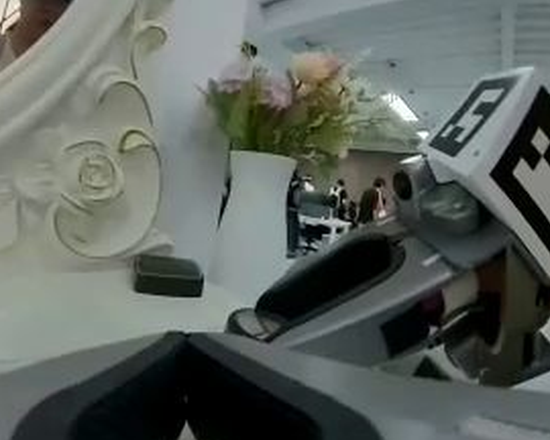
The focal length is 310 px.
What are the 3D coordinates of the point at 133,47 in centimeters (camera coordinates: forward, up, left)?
(24.7, 16.9, 13.0)

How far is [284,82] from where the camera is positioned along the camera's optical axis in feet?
0.981

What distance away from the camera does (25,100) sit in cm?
17.1

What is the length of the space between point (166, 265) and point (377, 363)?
0.698 ft

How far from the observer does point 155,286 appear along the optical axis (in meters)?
0.259

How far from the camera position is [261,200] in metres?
0.346

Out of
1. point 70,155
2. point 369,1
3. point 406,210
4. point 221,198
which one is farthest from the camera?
point 369,1

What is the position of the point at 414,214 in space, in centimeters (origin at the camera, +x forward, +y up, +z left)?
(18.1, 0.2, -8.1)

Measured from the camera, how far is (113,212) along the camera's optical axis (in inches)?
10.66

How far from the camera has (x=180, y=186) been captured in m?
0.377

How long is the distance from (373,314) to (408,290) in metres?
0.019

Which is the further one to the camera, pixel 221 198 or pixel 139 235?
pixel 221 198

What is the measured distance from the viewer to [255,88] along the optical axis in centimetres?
28.7

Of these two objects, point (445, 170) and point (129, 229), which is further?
point (129, 229)

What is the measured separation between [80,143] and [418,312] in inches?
10.38

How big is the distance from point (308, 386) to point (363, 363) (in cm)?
7.6

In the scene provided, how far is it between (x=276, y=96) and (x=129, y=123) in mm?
151

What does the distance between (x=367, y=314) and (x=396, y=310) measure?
1.3 centimetres

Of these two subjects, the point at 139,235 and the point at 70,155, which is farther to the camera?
the point at 139,235

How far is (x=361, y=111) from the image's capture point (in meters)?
0.366

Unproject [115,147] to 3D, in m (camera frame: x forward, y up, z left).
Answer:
(0.262, 0.070, 0.152)

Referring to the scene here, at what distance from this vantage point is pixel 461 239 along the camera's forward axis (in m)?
0.145

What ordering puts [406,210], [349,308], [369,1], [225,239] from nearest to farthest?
1. [349,308]
2. [406,210]
3. [225,239]
4. [369,1]
